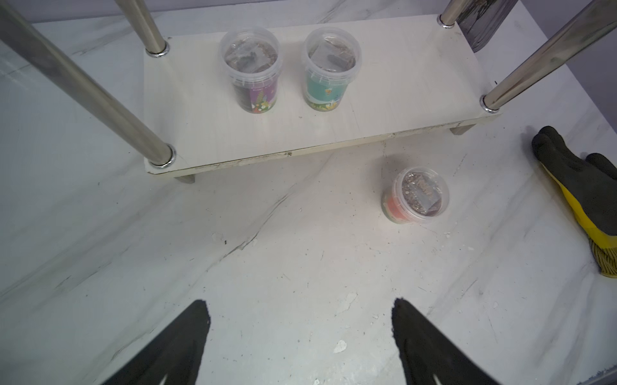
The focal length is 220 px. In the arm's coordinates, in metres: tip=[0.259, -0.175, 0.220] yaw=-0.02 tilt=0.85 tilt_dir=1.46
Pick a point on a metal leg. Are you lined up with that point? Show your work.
Metal leg: at (558, 46)
Going straight down, the gripper lands at: (288, 291)
Offset right in the picture ~ 0.285 m
Offset up in the picture ~ 0.234 m
Picture right, in the arm's axes = (cos(yaw), sin(yaw)) = (cos(-0.02), sin(-0.02)) = (1.000, -0.020)
Picture up, in the arm's axes = (-sin(yaw), cos(yaw)) = (0.020, 1.000)
Move = offset right * picture right + offset up * picture up = 0.285 * (1.000, -0.020) + 0.234 * (0.020, 1.000) = (0.290, 0.228) m
New position = tip + move = (0.259, -0.175) + (0.290, 0.228) = (0.549, 0.053) m
Length of the move = sqrt(0.290**2 + 0.228**2) = 0.369 m
Lined up (within 0.02 m)? 0.369 >= 0.02, so no
